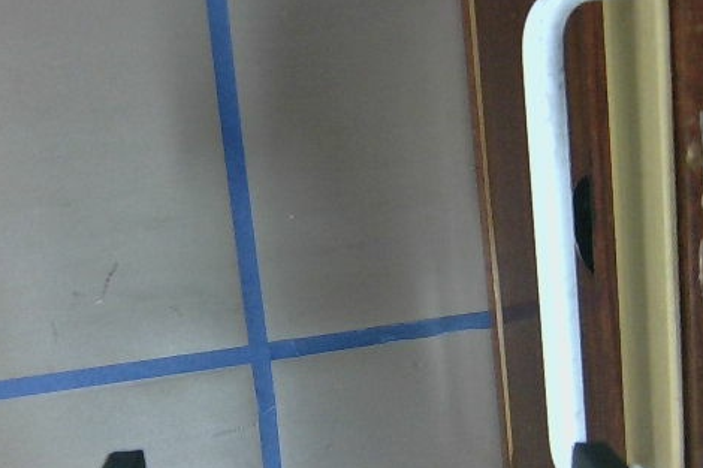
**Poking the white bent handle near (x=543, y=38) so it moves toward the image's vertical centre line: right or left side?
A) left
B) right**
B) right

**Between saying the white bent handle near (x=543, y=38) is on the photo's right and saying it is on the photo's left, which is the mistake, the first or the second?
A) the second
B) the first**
A) the second

